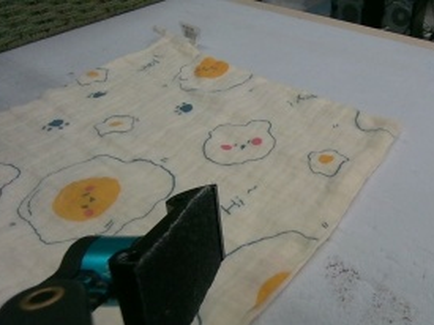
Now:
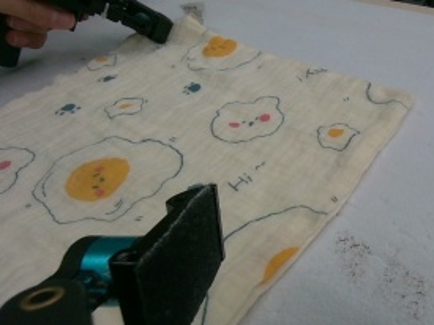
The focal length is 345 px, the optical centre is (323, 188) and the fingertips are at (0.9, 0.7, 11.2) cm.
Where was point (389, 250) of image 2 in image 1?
[376, 275]
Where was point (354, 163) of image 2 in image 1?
[343, 189]
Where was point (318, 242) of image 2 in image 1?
[308, 267]
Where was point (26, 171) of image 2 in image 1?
[10, 187]
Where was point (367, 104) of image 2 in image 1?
[355, 131]
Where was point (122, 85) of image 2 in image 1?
[112, 103]
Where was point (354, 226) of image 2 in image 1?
[343, 251]
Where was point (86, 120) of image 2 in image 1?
[74, 137]
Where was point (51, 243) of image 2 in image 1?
[37, 264]
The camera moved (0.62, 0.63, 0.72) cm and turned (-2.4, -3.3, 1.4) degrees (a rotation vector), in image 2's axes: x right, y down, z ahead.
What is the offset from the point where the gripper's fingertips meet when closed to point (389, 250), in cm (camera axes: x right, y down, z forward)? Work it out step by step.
Match in image 1: (376, 275)
Lens distortion: small
Corrected for the turn = (376, 275) rotated by (2.4, 3.3, -1.4) degrees = (398, 259)
Parallax in x = 398 - 389 = 9 px, too small to triangulate
Depth by eye ≈ 16.6 cm
Right of the camera = (x - centre x) × depth / focal length = (389 - 323) × 16.6 / 345 = 3.2 cm
Down from the camera = (y - centre y) × depth / focal length = (250 - 188) × 16.6 / 345 = 3.0 cm
Offset = (right, down, depth) - fingertips = (3.2, 3.0, 16.6) - (0.9, 0.7, 11.2) = (2.3, 2.3, 5.4) cm
Between the fingers? no
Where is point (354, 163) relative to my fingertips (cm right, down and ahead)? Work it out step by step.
Match in image 1: (343, 189)
Lens distortion: small
Corrected for the turn = (343, 189) rotated by (2.4, 3.3, -1.4) degrees = (363, 174)
Parallax in y = 174 - 163 = 11 px
Pixels from centre = 174 - 188 = -14 px
Depth = (focal length × move down - pixels from centre × move ahead) / parallax = (345 × 0.63 - (-14) × 0.72) / 11 = (217.35 - (-10.08)) / 11 = 227.43 / 11 = 20.7 cm
Right of the camera = (x - centre x) × depth / focal length = (354 - 323) × 20.7 / 345 = 1.9 cm
Down from the camera = (y - centre y) × depth / focal length = (163 - 188) × 20.7 / 345 = -1.5 cm
Offset = (right, down, depth) - fingertips = (1.9, -1.5, 20.7) - (0.9, 0.7, 11.2) = (1.0, -2.2, 9.5) cm
Between the fingers? no
